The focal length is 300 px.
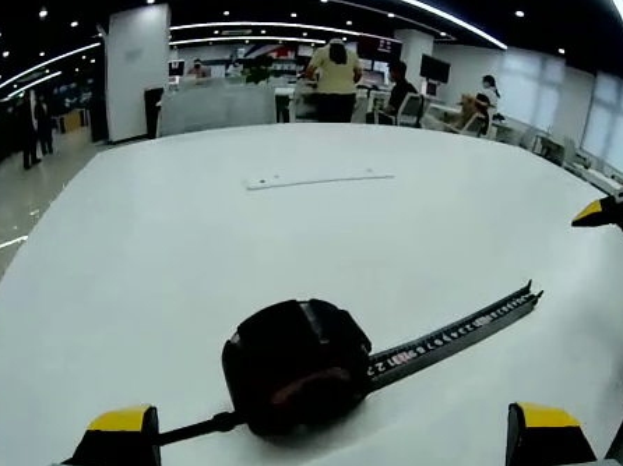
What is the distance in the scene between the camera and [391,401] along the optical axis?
18.4 centimetres

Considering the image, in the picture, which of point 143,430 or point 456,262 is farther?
point 456,262

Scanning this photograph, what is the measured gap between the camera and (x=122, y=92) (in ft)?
13.781

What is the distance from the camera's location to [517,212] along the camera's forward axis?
514 millimetres

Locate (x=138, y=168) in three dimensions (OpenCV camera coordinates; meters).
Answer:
(-0.420, -0.165, 0.623)

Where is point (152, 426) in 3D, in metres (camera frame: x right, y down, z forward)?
(-0.059, 0.065, 0.078)

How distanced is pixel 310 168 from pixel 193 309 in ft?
1.391

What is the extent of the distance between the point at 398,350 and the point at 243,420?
5.24 inches

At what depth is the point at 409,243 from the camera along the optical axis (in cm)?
37.4

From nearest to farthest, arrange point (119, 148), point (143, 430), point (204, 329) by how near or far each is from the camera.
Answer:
point (143, 430) < point (204, 329) < point (119, 148)

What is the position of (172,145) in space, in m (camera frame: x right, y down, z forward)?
(-0.418, -0.266, 0.796)

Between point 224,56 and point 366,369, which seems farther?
point 224,56

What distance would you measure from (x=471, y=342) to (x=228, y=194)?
16.26 inches

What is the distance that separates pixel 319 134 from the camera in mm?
920

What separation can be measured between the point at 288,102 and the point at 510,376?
3983 millimetres

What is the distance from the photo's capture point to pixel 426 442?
15.2cm

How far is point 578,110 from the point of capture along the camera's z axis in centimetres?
365.5

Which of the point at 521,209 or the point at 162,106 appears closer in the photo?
the point at 521,209

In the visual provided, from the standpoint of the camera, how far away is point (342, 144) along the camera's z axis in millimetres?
819

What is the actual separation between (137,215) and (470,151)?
1.088 m

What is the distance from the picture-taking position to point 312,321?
0.477ft

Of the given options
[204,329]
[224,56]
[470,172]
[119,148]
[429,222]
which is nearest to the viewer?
[204,329]

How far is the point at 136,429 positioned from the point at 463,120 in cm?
504.4
